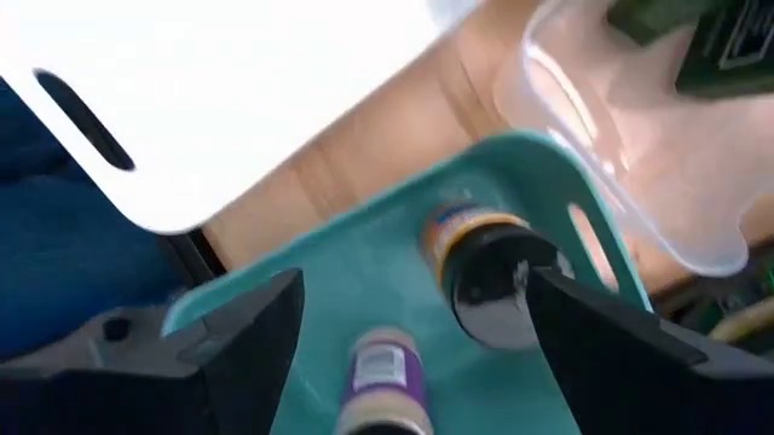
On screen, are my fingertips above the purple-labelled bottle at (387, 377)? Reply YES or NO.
YES
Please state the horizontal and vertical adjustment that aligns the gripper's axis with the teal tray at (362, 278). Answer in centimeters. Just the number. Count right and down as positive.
-2.4, 7.0
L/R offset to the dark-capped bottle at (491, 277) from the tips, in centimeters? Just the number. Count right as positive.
2.8
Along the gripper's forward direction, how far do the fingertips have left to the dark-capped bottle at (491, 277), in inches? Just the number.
1.1
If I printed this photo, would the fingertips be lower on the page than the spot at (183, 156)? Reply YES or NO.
YES
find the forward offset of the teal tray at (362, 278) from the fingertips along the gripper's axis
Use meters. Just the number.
0.125
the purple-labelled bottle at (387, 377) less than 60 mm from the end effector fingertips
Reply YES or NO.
NO
